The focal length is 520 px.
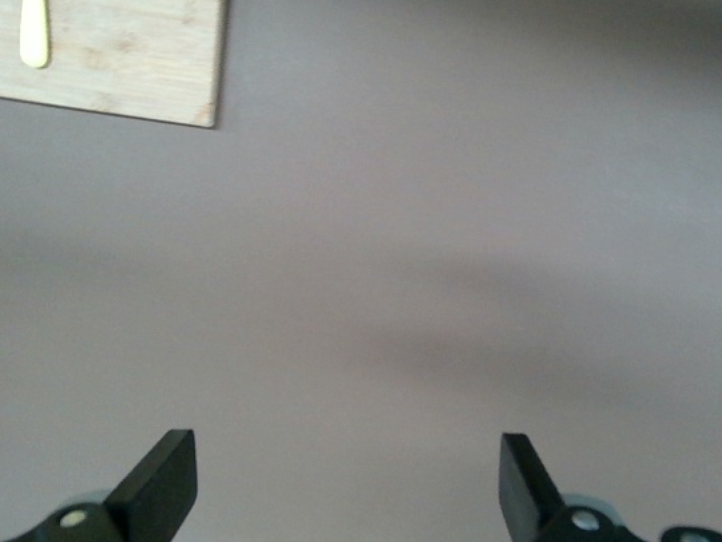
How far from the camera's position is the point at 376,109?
49.5 centimetres

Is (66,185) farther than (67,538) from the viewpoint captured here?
Yes

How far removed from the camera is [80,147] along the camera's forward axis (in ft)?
1.68

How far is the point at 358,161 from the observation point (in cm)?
50.7

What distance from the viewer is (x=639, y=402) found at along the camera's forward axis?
21.74 inches

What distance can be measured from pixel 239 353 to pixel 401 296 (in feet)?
0.59

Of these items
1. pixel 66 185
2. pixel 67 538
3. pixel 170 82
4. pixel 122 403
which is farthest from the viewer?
pixel 122 403

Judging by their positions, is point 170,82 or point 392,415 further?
point 392,415

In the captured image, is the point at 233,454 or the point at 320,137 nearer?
the point at 320,137

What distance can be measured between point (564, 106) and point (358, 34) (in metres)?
0.21

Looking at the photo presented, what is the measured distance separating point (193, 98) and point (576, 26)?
14.55 inches

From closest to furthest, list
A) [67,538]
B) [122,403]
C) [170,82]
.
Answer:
[67,538] → [170,82] → [122,403]

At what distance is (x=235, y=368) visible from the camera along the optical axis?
0.56 metres

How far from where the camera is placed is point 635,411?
55.5cm

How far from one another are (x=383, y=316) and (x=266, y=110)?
0.24m

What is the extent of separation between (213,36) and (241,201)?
0.15 metres

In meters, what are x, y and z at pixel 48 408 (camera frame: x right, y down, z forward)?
(-0.334, 0.147, 0.573)

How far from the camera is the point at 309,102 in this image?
496 mm

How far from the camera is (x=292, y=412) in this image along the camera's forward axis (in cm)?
56.7

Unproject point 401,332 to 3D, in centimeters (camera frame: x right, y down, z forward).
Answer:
(4.3, 6.4, 54.3)

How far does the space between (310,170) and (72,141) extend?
0.763 feet

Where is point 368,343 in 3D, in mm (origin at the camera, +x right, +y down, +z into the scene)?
(8, 76, 547)

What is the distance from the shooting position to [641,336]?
1.759 feet
